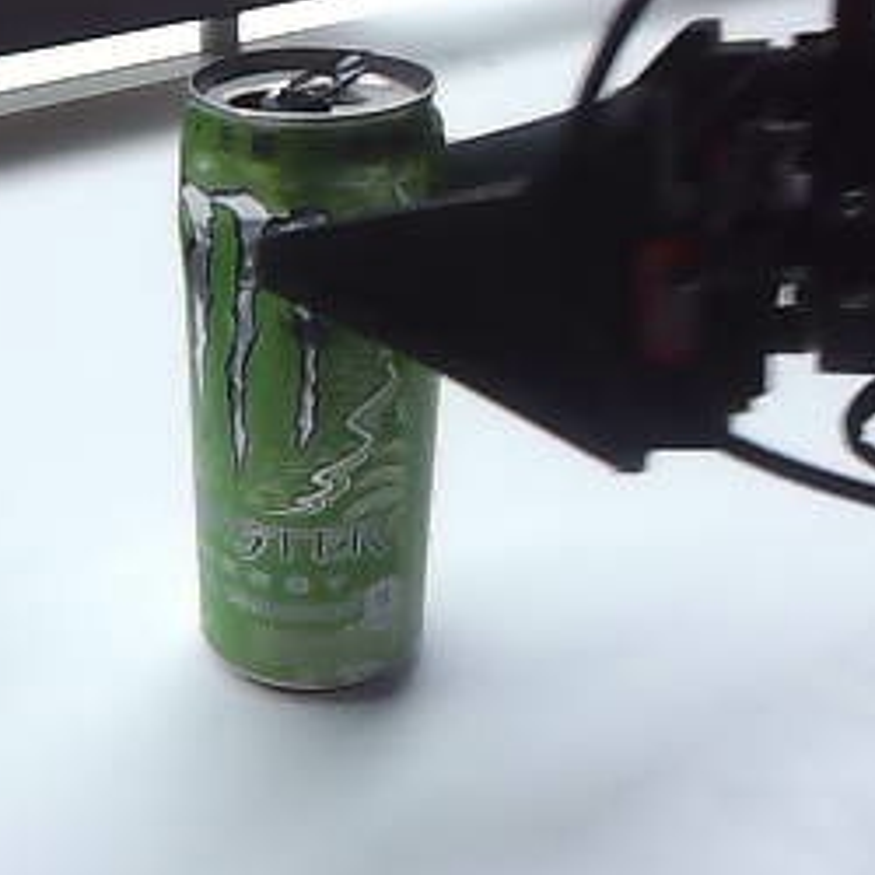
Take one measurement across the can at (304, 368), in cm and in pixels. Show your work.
True span ≈ 15.1 cm
Edge pixels: (294, 688), (315, 51)
Apparent span = sqrt((315 - 294)^2 + (688 - 51)^2) = 637 px
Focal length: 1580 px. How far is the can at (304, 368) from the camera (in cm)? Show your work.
Distance from the camera = focal length * true span / apparent span = 1580 * 15.1 / 637 = 37.5 cm
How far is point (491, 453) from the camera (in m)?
0.490
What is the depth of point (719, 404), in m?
0.280
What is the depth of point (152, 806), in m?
0.353
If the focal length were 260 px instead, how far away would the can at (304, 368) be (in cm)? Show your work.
Distance from the camera = focal length * true span / apparent span = 260 * 15.1 / 637 = 6.2 cm
